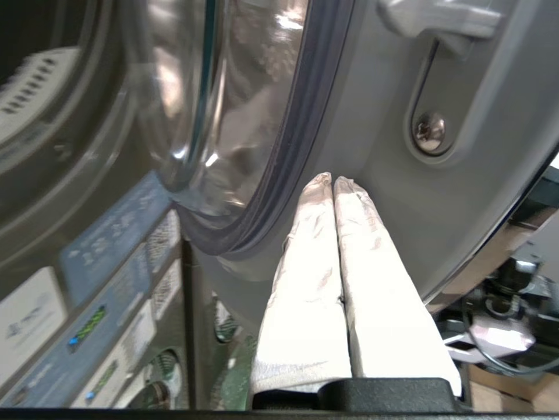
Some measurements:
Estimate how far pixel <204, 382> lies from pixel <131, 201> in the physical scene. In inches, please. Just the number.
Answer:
30.2
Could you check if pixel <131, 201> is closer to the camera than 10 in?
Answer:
no
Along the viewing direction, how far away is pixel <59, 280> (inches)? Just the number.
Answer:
18.2
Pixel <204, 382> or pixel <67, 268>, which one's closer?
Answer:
pixel <67, 268>
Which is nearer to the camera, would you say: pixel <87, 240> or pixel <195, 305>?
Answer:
pixel <87, 240>
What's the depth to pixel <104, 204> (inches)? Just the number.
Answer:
20.9
